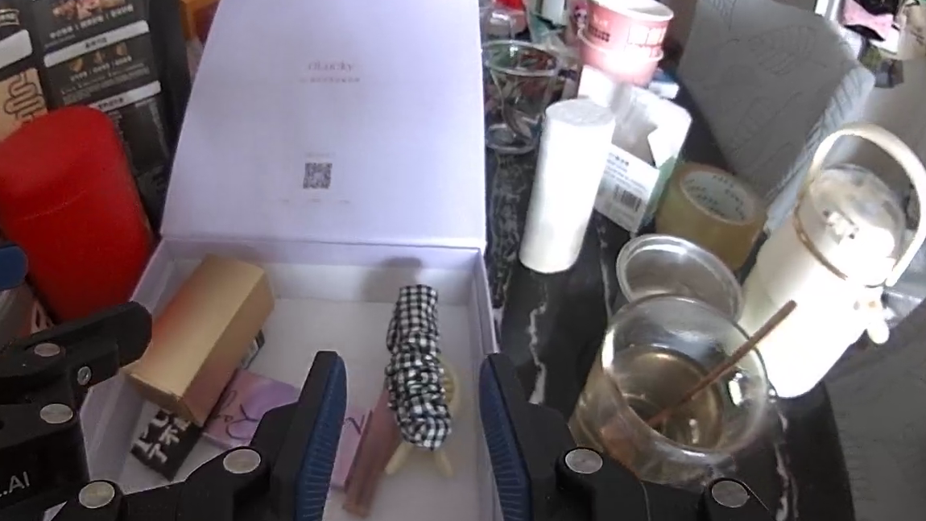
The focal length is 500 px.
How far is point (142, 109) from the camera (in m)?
0.33
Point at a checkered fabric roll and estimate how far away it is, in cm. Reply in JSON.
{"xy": [415, 388], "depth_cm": 24.0}
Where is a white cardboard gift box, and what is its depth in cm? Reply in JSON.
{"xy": [331, 152], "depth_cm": 33.0}
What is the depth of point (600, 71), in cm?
41.7
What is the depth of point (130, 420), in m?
0.26
